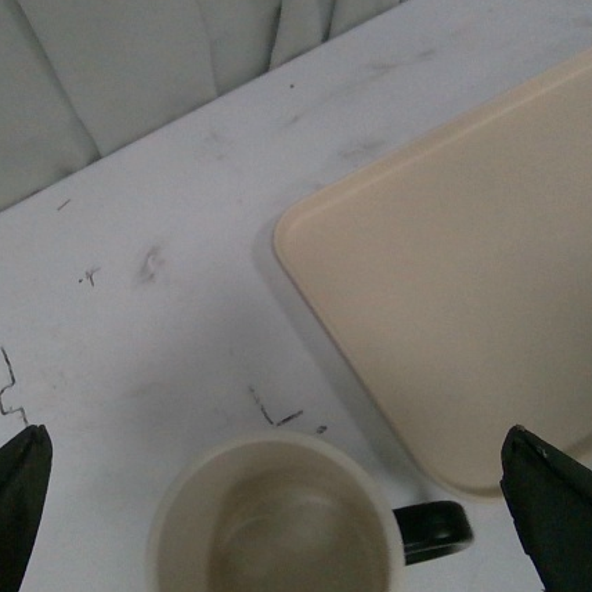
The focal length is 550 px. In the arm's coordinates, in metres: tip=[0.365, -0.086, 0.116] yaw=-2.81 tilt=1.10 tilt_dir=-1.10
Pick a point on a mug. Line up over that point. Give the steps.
Mug: pixel (278, 555)
Where the gripper would land: (328, 573)
Gap right in the picture ≈ -0.024 m
Gap up in the picture ≈ 0.008 m
Picture right, in the arm's axes = (cos(yaw), sin(yaw)) = (cos(-2.81), sin(-2.81)) = (-0.946, -0.326)
Picture up, in the arm's axes = (-sin(yaw), cos(yaw)) = (0.326, -0.946)
Move = gap right × picture right + gap up × picture up = -0.024 × (-0.946, -0.326) + 0.008 × (0.326, -0.946) = (0.025, 0.000) m
New position = tip + move = (0.365, -0.086) + (0.025, 0.000) = (0.390, -0.086) m
Distance to move = √(0.025² + 0.000²) = 0.025 m
Lined up already (within 0.02 m)? 0.025 ≥ 0.02, so no
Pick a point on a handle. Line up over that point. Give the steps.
Handle: pixel (435, 527)
Where the gripper would land: (328, 573)
Gap right in the picture ≈ 0.045 m
Gap up in the picture ≈ 0.007 m
Picture right, in the arm's axes = (cos(yaw), sin(yaw)) = (cos(-2.81), sin(-2.81)) = (-0.946, -0.326)
Picture up, in the arm's axes = (-sin(yaw), cos(yaw)) = (0.326, -0.946)
Move = gap right × picture right + gap up × picture up = 0.045 × (-0.946, -0.326) + 0.007 × (0.326, -0.946) = (-0.040, -0.021) m
New position = tip + move = (0.365, -0.086) + (-0.040, -0.021) = (0.325, -0.107) m
Distance to move = √((-0.040)² + (-0.021)²) = 0.045 m
Lined up already (within 0.02 m)? 0.045 ≥ 0.02, so no
